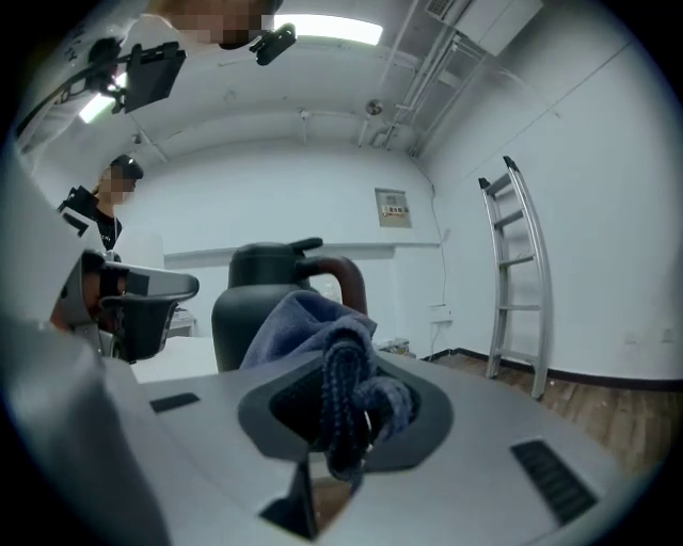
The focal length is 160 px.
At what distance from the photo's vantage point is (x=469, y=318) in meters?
1.592

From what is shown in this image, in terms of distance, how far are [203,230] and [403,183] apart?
2.636 meters

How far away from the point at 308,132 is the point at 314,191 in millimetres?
1034

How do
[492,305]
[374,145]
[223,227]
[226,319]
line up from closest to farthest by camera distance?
[226,319] → [492,305] → [223,227] → [374,145]

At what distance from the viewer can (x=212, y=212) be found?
1492mm

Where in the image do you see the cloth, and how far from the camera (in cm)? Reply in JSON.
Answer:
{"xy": [343, 411], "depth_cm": 6.7}

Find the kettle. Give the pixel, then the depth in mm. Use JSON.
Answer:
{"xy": [250, 309], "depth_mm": 129}

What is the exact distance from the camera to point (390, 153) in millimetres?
2142

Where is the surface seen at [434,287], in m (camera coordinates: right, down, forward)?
(1.126, 0.207, 1.902)

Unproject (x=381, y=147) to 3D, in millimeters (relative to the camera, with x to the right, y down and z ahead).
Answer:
(543, -1932, 2124)

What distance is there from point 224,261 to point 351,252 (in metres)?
1.469

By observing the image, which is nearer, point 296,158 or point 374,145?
point 296,158

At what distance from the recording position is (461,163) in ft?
4.967

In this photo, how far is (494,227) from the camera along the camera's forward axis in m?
1.129

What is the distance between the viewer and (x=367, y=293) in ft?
5.956

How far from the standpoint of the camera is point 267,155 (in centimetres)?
173.6

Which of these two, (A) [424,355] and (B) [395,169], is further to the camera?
(B) [395,169]

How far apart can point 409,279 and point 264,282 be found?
6.324 ft

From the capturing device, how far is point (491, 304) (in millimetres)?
1315
